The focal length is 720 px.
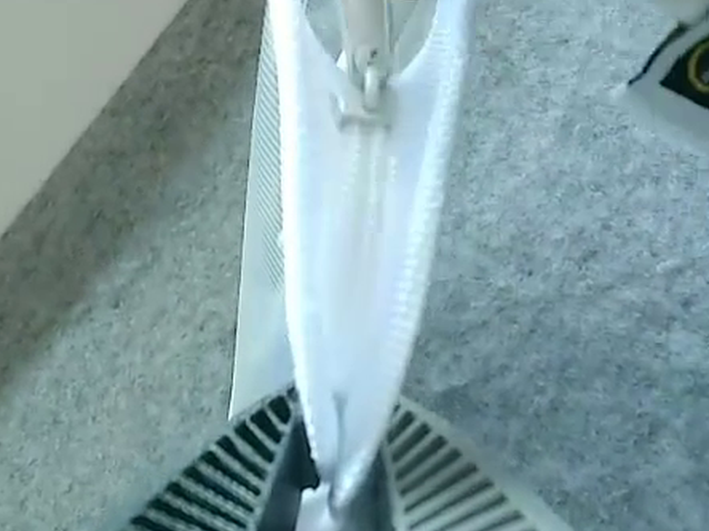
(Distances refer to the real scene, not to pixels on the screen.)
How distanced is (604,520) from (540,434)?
33 mm

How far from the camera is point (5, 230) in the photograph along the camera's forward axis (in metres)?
0.43

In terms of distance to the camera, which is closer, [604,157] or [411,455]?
[411,455]

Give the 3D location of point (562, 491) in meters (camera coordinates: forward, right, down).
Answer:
(0.227, 0.066, 0.071)

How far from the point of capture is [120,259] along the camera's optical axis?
374 mm

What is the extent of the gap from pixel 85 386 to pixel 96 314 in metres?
0.04

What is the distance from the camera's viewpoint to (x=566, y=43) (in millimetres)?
311

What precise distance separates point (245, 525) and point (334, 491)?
2.1 cm

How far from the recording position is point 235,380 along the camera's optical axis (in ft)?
0.98

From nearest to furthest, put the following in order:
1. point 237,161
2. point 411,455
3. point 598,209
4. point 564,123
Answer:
point 411,455 → point 598,209 → point 564,123 → point 237,161

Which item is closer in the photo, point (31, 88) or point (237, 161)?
point (237, 161)

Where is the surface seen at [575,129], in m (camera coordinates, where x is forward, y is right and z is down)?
(0.289, 0.088, -0.054)

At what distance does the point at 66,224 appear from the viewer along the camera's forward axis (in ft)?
1.34

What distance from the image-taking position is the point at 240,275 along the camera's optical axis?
1.088 ft

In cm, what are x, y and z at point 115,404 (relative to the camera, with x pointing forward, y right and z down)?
(32.8, -10.9, 6.4)

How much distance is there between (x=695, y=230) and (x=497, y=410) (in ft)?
0.30

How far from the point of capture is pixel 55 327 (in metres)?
0.37

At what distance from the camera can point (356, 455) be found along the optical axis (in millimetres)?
108

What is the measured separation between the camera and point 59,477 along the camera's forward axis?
0.32 metres

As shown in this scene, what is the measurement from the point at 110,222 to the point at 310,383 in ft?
1.02

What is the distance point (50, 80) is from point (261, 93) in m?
0.15

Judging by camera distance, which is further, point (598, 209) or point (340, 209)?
point (598, 209)

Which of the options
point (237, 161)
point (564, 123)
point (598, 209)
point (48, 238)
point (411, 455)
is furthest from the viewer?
point (48, 238)
